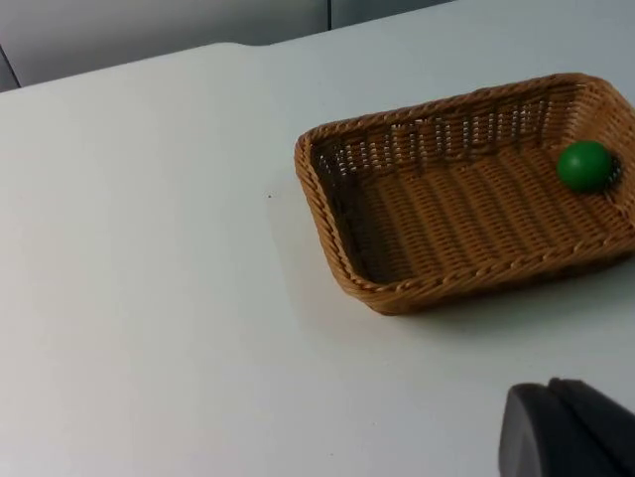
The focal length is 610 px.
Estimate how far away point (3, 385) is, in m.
0.453
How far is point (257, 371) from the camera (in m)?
0.458
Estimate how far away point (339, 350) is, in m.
0.469
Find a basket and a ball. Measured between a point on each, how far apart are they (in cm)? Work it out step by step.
Basket: at (347, 259), depth ≈ 45.5 cm
Ball: at (585, 167), depth ≈ 52.7 cm
Offset across the image ≈ 22.2 cm
Depth offset = 52.7 − 45.5 = 7.2 cm
Distance = √(offset across the image² + depth offset²) = √(22.2² + 7.2²) = 23.3 cm
